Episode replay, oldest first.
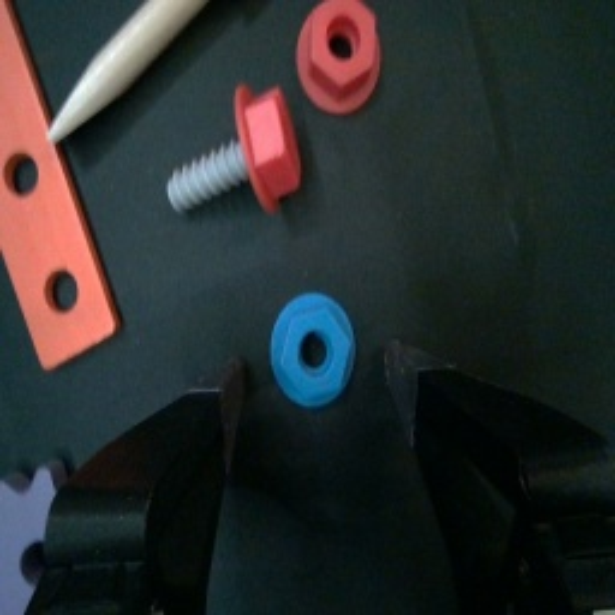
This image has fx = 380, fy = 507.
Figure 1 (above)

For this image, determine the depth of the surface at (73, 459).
6 in

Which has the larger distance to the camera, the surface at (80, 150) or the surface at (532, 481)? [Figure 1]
The surface at (80, 150)

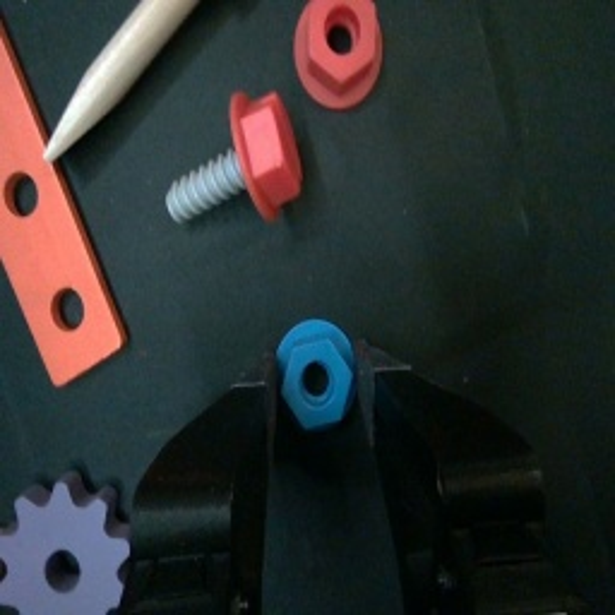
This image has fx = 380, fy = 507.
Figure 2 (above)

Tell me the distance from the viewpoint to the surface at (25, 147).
5 in

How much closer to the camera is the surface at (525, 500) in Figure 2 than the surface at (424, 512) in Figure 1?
3 in

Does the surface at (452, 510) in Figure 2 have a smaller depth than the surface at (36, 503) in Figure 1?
Yes

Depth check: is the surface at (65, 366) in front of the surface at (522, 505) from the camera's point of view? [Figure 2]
No

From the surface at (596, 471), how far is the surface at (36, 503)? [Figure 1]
7 in

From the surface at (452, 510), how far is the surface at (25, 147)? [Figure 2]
6 in

